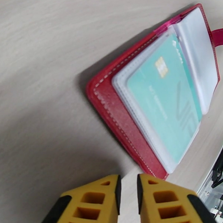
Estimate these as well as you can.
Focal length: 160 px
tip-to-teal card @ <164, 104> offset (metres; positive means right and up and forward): 0.022, 0.043, 0.026
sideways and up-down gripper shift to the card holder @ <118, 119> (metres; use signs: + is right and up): -0.005, 0.044
